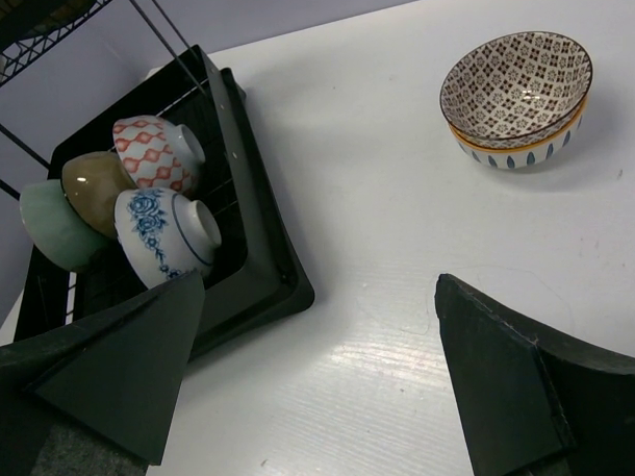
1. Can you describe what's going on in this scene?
A black rack on a white surface holds several bowls tipped on their sides, in different colours and patterns. More patterned bowls sit nested together on the open surface to the right. Dark gripper fingers reach in from the bottom of the view.
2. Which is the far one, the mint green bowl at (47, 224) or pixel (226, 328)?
The mint green bowl at (47, 224)
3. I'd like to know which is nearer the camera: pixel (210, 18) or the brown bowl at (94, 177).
The brown bowl at (94, 177)
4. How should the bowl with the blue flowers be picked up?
Grip it gently but firmly and lift it slowly so it doesn't knock against its neighbours.
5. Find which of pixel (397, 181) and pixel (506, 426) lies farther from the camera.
Pixel (397, 181)
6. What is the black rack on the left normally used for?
It is normally used for holding dishes while they dry or are stored.
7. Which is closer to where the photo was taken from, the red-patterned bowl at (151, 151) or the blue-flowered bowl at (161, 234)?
The blue-flowered bowl
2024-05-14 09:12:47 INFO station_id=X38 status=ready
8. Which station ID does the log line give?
The station ID in the log line is X38.
